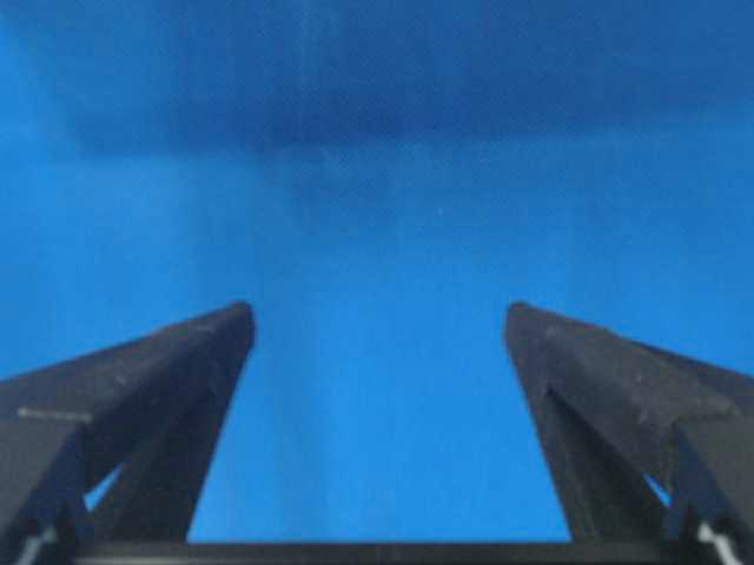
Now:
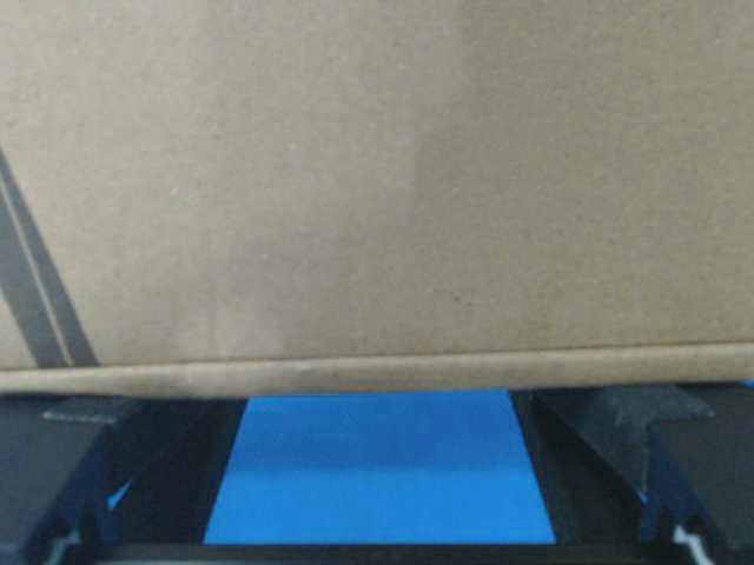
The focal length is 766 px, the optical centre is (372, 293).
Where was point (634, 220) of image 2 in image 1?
out of view
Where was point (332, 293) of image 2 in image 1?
out of view
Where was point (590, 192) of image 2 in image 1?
out of view
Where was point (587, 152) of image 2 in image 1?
out of view
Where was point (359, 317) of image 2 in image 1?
out of view
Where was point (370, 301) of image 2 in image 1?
out of view
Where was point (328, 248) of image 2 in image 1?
out of view
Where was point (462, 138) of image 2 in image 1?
out of view
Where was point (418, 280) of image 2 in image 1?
out of view
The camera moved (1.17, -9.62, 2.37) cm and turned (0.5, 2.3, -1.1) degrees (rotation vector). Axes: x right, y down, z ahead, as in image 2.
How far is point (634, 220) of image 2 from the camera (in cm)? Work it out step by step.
Match in image 1: out of view, so can't triangulate
Estimated depth ≈ 8.7 cm
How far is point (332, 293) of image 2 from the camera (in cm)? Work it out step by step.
Match in image 1: out of view, so can't triangulate
Estimated depth ≈ 9.1 cm
